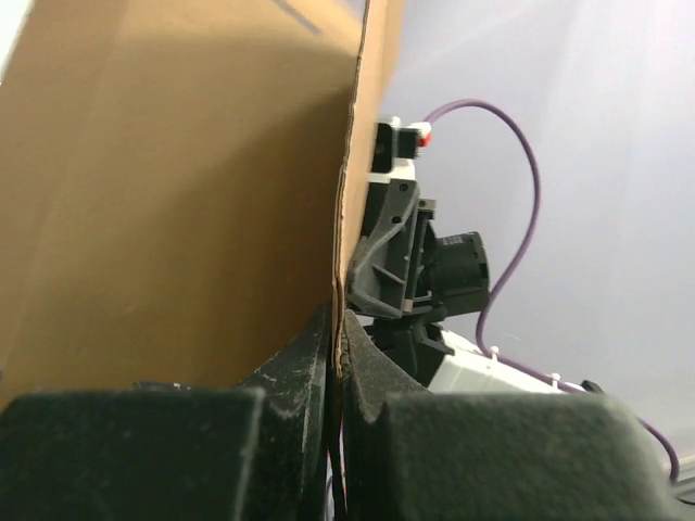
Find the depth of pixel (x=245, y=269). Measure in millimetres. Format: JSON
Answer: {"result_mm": 224}
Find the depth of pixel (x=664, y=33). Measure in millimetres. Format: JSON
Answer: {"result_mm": 588}
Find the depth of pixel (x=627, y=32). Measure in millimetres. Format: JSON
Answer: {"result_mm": 597}
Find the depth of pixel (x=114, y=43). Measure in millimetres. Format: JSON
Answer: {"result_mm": 224}
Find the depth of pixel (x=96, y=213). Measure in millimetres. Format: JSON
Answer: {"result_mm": 218}
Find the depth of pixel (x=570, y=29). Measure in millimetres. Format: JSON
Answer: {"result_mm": 613}
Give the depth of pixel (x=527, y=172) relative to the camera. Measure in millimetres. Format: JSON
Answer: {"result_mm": 655}
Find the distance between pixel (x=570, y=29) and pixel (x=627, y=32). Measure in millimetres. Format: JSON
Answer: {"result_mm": 74}
